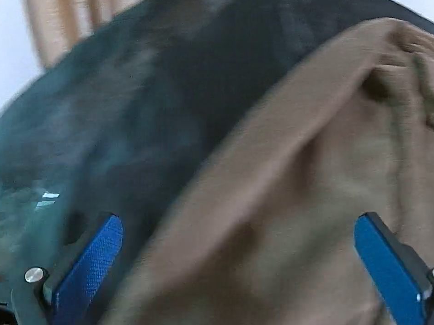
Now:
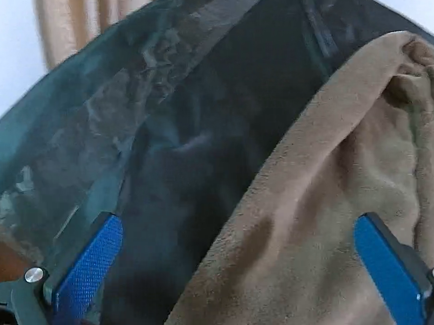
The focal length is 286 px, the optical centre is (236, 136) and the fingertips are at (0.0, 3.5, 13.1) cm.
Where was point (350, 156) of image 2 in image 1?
[314, 161]
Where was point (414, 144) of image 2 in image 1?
[395, 142]
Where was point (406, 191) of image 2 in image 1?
[384, 195]
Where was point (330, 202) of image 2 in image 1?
[283, 213]
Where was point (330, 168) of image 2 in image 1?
[283, 175]
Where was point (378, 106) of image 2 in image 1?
[352, 102]
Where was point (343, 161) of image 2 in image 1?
[304, 166]
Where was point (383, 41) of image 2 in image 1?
[360, 31]
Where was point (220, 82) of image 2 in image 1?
[176, 89]
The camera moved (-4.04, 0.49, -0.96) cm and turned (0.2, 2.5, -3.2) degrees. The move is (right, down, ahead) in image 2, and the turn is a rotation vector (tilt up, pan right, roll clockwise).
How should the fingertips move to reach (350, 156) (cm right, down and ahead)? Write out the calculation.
Same point in image 1: (314, 161)
Lens distortion: too large to triangulate
Estimated depth ≈ 19.2 cm
Right of the camera ≈ 8.2 cm
Down from the camera ≈ 1.4 cm
Offset = (right, down, depth) - fingertips = (8.2, 1.4, 19.2) - (0.0, 3.5, 13.1) = (8.2, -2.1, 6.1) cm
Would closing now pinch that exact spot? no
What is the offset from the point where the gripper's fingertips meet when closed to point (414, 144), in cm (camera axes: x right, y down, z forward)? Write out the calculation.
Same point in image 1: (395, 142)
Lens distortion: too large to triangulate
Estimated depth ≈ 22.0 cm
Right of the camera ≈ 15.9 cm
Down from the camera ≈ 0.7 cm
Offset = (right, down, depth) - fingertips = (15.9, 0.7, 22.0) - (0.0, 3.5, 13.1) = (15.9, -2.8, 8.9) cm
Would closing now pinch that exact spot? no
